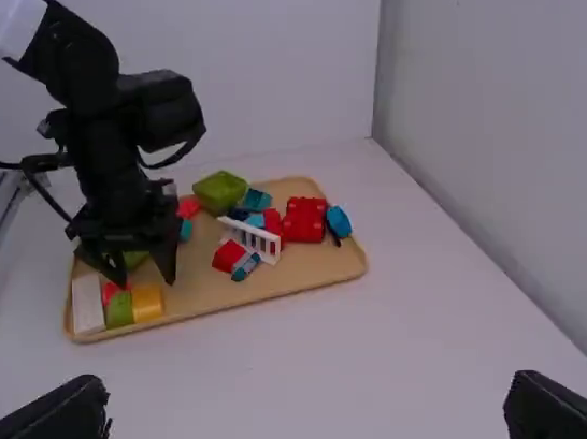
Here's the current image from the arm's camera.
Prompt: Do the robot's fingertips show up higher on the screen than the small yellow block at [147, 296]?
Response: No.

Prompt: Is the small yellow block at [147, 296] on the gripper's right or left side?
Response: Horizontally, the small yellow block at [147, 296] is offset from the gripper to the left.

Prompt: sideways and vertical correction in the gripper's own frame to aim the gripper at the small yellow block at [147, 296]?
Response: To center the small yellow block at [147, 296] on the tool axis, the gripper moves 0.19 m to the left and 0.20 m down.

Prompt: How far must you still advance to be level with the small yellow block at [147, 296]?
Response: In the gripper's forward direction, the gap from the tips to the small yellow block at [147, 296] measures 0.35 m.

